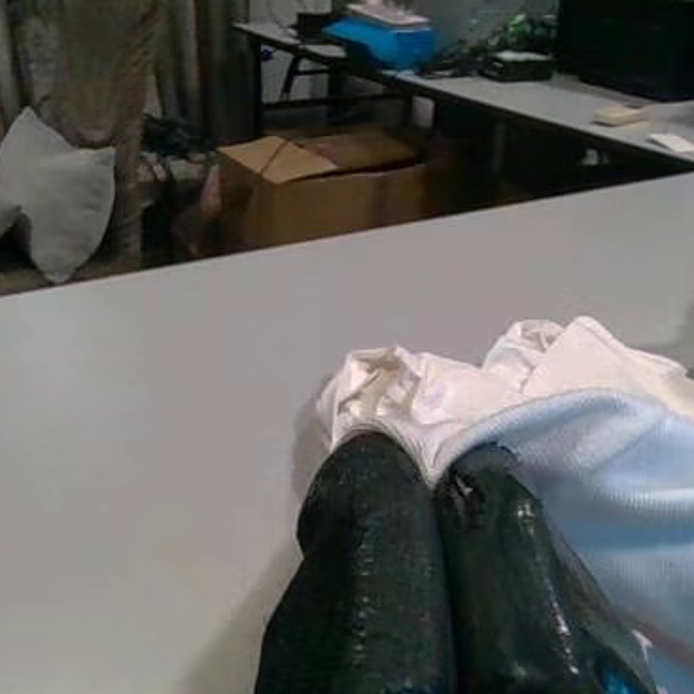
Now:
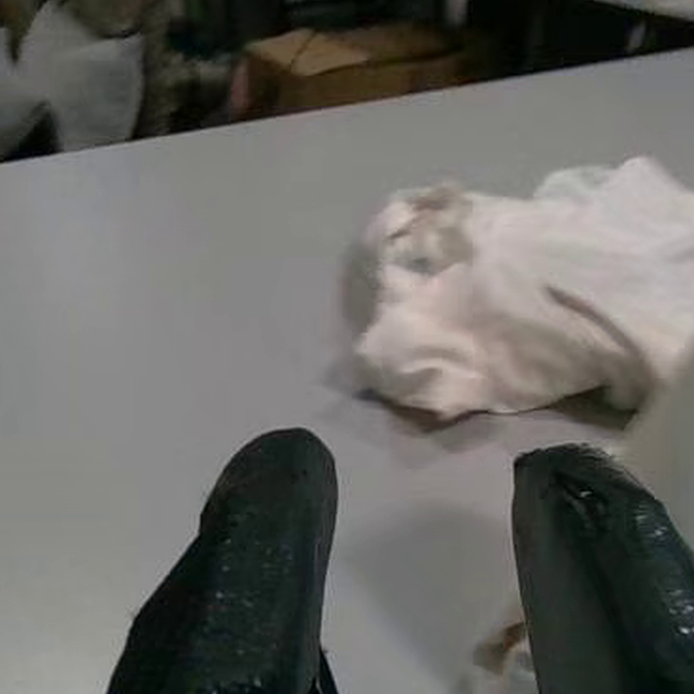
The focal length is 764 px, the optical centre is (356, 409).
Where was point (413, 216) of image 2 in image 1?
[367, 377]
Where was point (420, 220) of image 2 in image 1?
[374, 382]
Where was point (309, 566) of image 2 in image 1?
on the gripper
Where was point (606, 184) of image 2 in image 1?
[553, 348]
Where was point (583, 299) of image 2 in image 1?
hidden
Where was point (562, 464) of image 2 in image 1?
on the gripper
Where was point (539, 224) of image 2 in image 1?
[488, 394]
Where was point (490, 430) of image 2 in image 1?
hidden
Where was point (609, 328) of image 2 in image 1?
hidden
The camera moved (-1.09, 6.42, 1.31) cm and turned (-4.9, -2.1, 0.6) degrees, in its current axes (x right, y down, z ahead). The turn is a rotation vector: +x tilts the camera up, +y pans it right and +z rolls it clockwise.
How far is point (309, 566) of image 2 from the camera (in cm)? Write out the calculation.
Same point in image 1: it moves with the camera, so can't triangulate
Depth ≈ 7.2 cm
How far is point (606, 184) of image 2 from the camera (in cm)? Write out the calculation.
Same point in image 1: (553, 348)
Lens distortion: small
Without the rotation = (553, 348) rotated by (4.9, 2.1, -0.6) degrees = (584, 278)
Shift in y = 278 - 184 = 94 px
Pixels from centre = 278 - 409 = -131 px
Depth = (focal length * move down - pixels from centre * move ahead) / shift = (764 * 6.42 - (-131) * 1.31) / 94 = (4904.88 - (-171.61)) / 94 = 5076.49 / 94 = 54.0 cm
